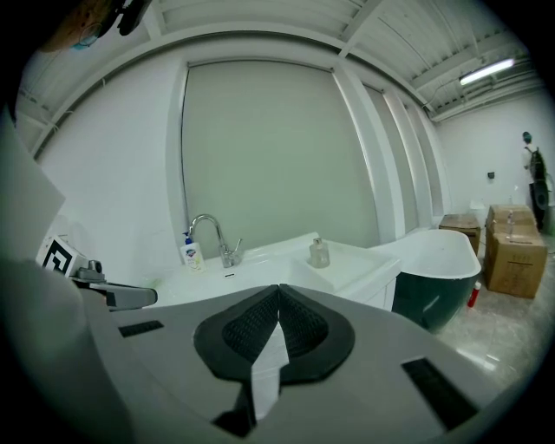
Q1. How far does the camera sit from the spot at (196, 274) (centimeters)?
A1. 52.5

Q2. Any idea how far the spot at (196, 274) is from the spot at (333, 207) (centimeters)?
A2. 97.9

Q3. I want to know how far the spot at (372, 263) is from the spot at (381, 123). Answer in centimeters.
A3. 144.5

